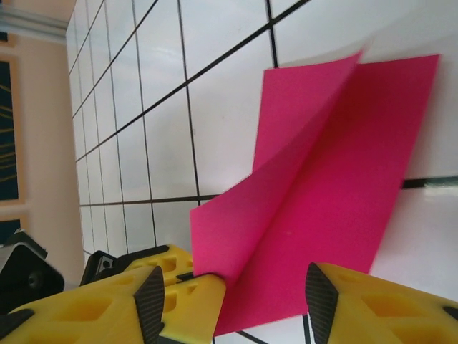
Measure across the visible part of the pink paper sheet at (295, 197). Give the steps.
Physical size ≈ 16.2 cm
Endpoints: (251, 326), (345, 58)
Size in pixels = √((345 - 251)² + (326 - 58)²) = 284 px
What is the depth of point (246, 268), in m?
0.177
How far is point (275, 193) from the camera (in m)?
0.151
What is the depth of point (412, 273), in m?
0.116
